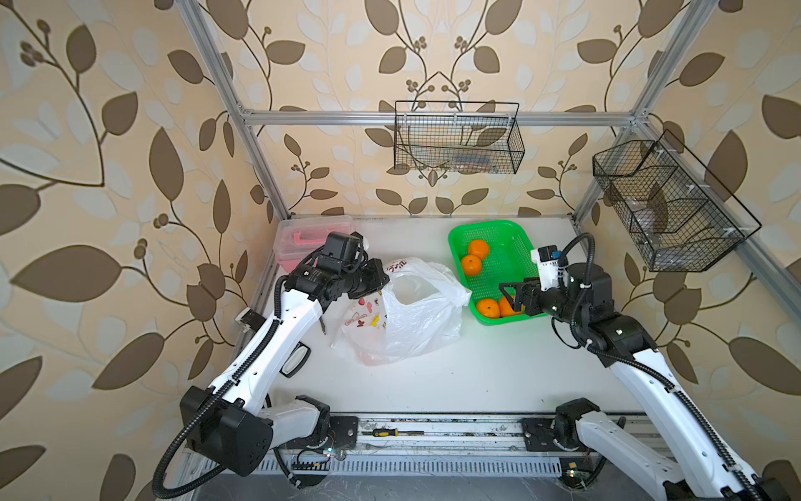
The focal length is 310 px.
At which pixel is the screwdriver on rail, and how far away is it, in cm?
(379, 432), 74.4 cm
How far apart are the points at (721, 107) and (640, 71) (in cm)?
24.8
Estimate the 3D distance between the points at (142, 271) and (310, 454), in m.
0.543
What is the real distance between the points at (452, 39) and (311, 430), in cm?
98.2
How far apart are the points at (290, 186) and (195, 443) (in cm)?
91.5
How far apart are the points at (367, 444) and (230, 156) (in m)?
0.890
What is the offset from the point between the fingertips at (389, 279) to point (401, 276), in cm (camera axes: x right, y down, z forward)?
3.1, -0.8, -1.2
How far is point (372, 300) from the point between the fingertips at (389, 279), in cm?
10.4
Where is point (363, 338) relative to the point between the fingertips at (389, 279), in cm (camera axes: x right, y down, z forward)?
-7.0, 16.2, 4.3
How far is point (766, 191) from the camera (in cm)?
60.1
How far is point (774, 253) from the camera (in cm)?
58.5
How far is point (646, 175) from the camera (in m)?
0.865
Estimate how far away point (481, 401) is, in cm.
80.1
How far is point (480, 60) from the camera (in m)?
0.833
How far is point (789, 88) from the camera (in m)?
0.569
